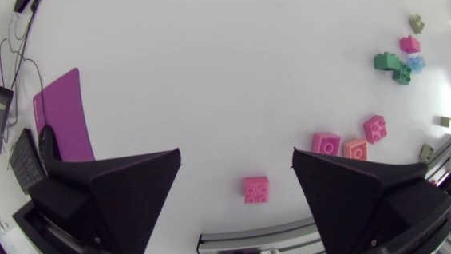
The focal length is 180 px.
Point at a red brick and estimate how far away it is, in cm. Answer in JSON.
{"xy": [255, 190], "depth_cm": 20.4}
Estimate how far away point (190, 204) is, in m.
0.235
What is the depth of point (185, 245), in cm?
24.3
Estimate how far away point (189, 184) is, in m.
0.233
